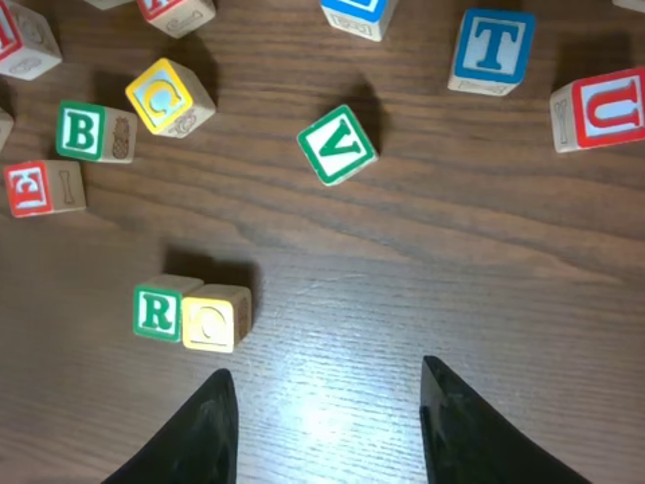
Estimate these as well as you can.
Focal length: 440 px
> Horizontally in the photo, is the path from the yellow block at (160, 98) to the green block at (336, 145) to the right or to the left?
right
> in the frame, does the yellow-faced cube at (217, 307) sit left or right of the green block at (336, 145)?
left
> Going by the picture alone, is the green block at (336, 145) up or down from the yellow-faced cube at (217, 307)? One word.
up
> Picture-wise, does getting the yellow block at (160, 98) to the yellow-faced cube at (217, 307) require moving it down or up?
down
